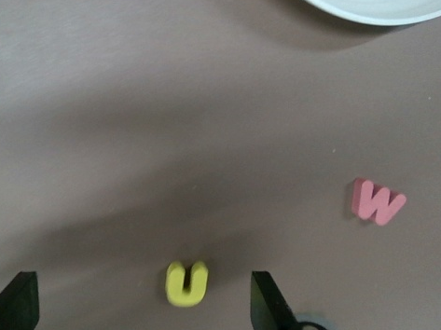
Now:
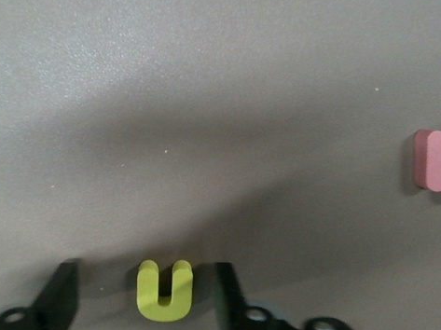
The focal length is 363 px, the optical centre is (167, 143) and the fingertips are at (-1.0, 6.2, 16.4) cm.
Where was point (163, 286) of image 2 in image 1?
[185, 280]
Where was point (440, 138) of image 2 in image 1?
[369, 185]
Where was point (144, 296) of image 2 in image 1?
[172, 288]
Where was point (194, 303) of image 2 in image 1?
[206, 294]
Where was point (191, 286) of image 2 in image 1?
[206, 281]
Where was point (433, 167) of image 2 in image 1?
[363, 203]
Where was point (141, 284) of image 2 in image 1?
[170, 279]
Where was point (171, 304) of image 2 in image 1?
[190, 294]
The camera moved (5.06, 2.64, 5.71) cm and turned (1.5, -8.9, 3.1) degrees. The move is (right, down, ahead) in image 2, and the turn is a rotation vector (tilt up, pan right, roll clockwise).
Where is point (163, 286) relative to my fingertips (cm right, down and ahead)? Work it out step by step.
Same point in image 1: (185, 280)
Lens distortion: small
Without the rotation = (185, 280) rotated by (-1.5, 8.9, -3.1) degrees = (251, 291)
Parallax in x = 251 - 163 = 88 px
Pixels from centre = 251 - 167 = 84 px
Depth = (focal length * move right - pixels from centre * move ahead) / parallax = (363 * 5.06 - 84 * 5.71) / 88 = (1836.78 - 479.64) / 88 = 1357.14 / 88 = 15.4 cm
Right of the camera = (x - centre x) * depth / focal length = (163 - 167) * 15.4 / 363 = -0.2 cm
Down from the camera = (y - centre y) * depth / focal length = (286 - 143) * 15.4 / 363 = 6.1 cm
From the fingertips = (right, down, depth) - fingertips = (-0.2, 6.1, 15.4) - (-1.0, 6.2, 16.4) = (0.8, -0.1, -1.0) cm
If I closed now, would that point be between the fingertips? yes
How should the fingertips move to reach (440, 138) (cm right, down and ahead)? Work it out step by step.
Same point in image 1: (369, 185)
Lens distortion: small
Without the rotation = (369, 185) rotated by (-1.5, 8.9, -3.1) degrees = (454, 186)
Parallax in y = 186 - 138 = 48 px
Pixels from centre = 186 - 143 = 43 px
Depth = (focal length * move down - pixels from centre * move ahead) / parallax = (363 * 2.64 - 43 * 5.71) / 48 = (958.32 - 245.53) / 48 = 712.79 / 48 = 14.8 cm
Right of the camera: about 11.3 cm
Down from the camera: about -0.2 cm
From the fingertips = (right, down, depth) - fingertips = (11.3, -0.2, 14.8) - (-1.0, 6.2, 16.4) = (12.3, -6.4, -1.6) cm
If I closed now, would that point be between the fingertips? no
